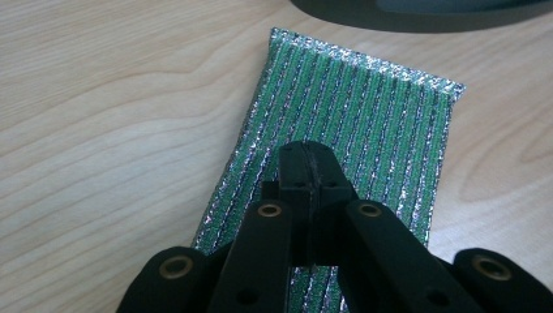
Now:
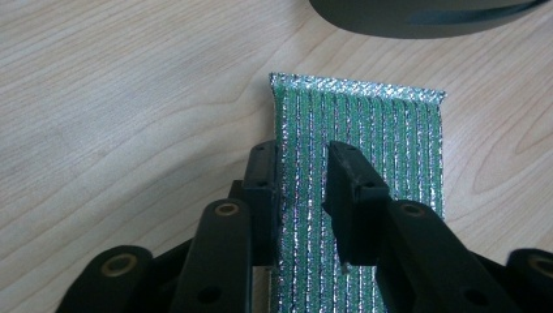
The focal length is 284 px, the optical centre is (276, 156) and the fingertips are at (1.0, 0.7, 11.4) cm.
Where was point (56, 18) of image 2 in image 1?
out of view
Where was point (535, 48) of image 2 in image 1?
[545, 52]
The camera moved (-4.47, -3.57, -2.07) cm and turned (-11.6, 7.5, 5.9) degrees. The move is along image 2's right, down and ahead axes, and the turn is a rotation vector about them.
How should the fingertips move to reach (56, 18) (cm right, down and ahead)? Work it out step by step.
Same point in image 1: out of view, so can't triangulate
Depth ≈ 13.6 cm
Right of the camera = (x - centre x) × depth / focal length = (56 - 276) × 13.6 / 284 = -10.5 cm
Down from the camera = (y - centre y) × depth / focal length = (18 - 156) × 13.6 / 284 = -6.6 cm
Offset = (right, down, depth) - fingertips = (-10.5, -6.6, 13.6) - (1.0, 0.7, 11.4) = (-11.5, -7.3, 2.2) cm
Is that point where the fingertips would close? no
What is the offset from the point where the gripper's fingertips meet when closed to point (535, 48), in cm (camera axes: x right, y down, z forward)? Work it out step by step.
Same point in image 1: (545, 52)
Lens distortion: small
Corrected for the turn = (545, 52) rotated by (11.6, -7.5, -5.9) degrees = (491, -30)
Disparity in y = -30 - 48 = -78 px
Pixels from centre = -30 - 156 = -186 px
Depth = (focal length × move down - pixels from centre × move ahead) / disparity = (284 × (-3.57) - (-186) × (-2.07)) / (-78) = (-1013.88 - 385.02) / (-78) = -1398.9 / (-78) = 17.9 cm
Right of the camera = (x - centre x) × depth / focal length = (535 - 276) × 17.9 / 284 = 16.3 cm
Down from the camera = (y - centre y) × depth / focal length = (48 - 156) × 17.9 / 284 = -6.8 cm
Offset = (right, down, depth) - fingertips = (16.3, -6.8, 17.9) - (1.0, 0.7, 11.4) = (15.3, -7.5, 6.5) cm
Is that point where the fingertips would close? no
